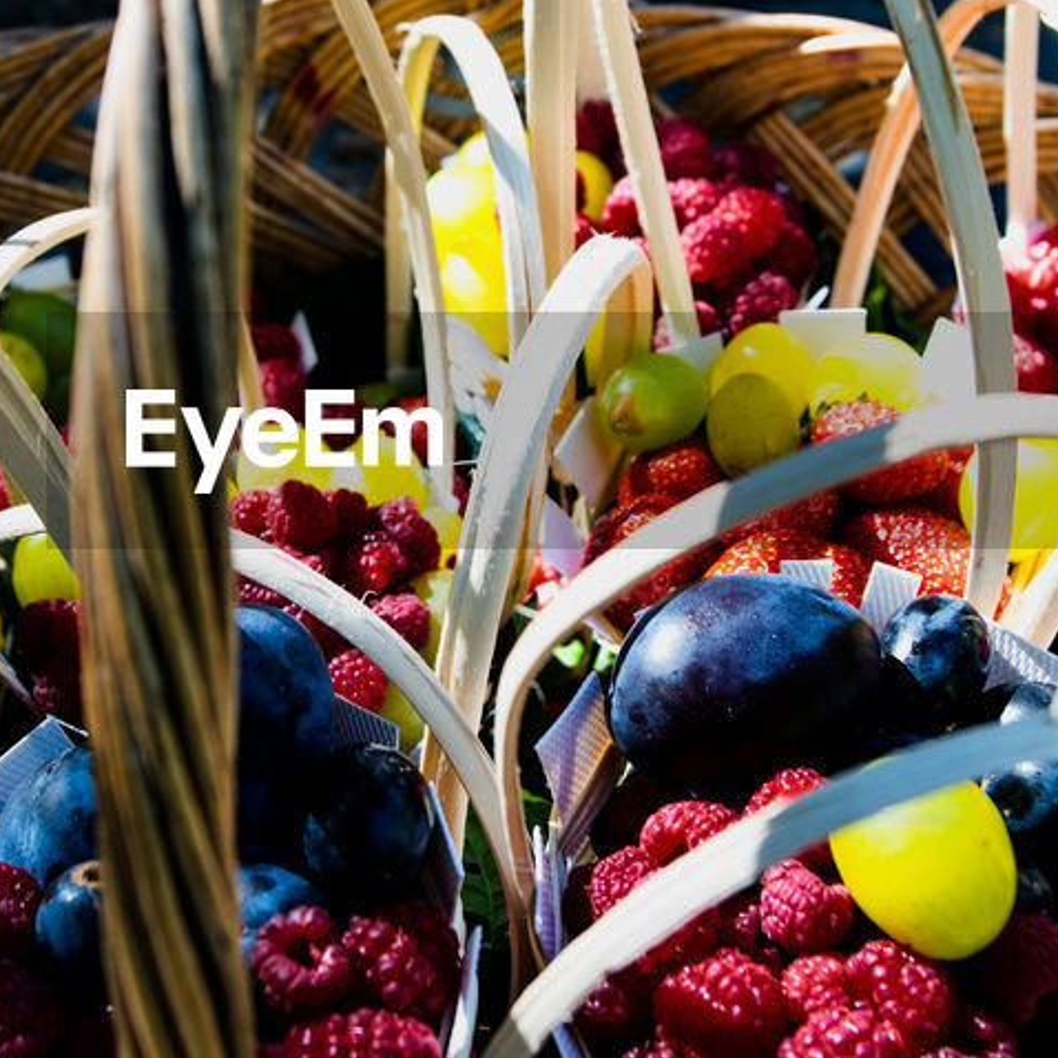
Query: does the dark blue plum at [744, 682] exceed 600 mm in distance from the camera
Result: No.
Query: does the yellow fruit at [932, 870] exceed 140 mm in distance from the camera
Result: Yes.
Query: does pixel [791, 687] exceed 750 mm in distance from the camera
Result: No.
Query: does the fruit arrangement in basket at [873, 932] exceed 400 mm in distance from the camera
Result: No.
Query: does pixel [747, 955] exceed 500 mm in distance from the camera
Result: No.
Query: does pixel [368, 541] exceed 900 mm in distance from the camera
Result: No.
